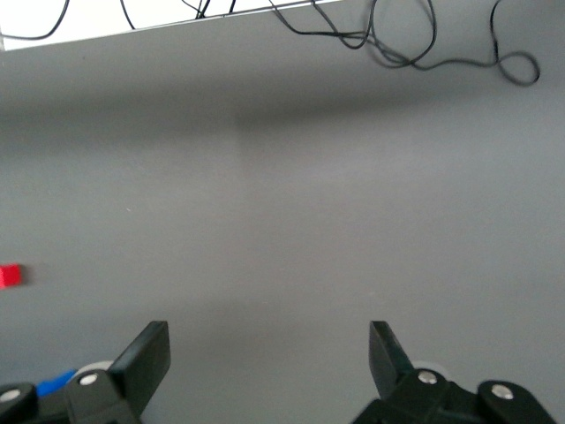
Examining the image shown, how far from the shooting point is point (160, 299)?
0.62m

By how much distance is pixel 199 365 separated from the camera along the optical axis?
2.023 ft

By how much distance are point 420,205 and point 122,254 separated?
1.777 ft

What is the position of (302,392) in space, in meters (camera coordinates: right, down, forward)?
(0.032, 0.324, 0.615)

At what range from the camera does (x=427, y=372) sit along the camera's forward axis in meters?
0.11

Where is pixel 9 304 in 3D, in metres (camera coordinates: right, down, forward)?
(-0.510, 0.168, 0.627)

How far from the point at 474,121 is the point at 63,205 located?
2.455 feet

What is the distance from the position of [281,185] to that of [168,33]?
33.4 centimetres

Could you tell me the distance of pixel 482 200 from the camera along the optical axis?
0.59 meters

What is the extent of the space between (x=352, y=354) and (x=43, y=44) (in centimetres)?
78.5

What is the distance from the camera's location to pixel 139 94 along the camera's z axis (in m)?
0.60

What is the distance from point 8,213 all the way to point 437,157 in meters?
0.78

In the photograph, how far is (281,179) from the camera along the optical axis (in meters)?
0.61

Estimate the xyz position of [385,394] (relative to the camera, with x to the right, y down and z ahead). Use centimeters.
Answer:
(3.7, 6.6, 12.4)

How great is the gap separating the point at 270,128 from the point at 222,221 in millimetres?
185

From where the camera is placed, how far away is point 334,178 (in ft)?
1.97

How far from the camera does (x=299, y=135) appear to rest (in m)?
0.60

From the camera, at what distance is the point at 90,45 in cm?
60.1
